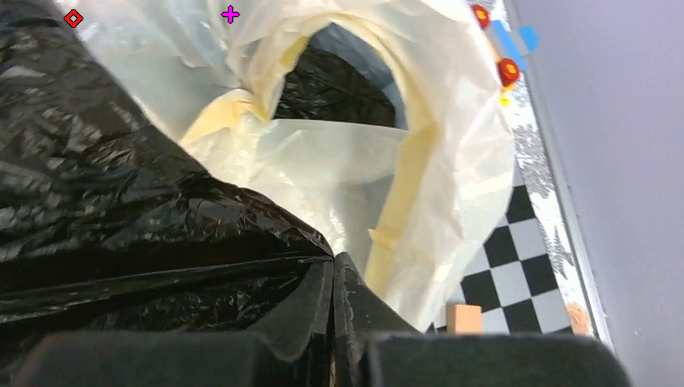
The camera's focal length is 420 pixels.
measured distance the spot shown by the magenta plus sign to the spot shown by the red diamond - 0.098 m
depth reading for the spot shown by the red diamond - 0.266 m
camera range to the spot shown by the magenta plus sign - 0.292 m
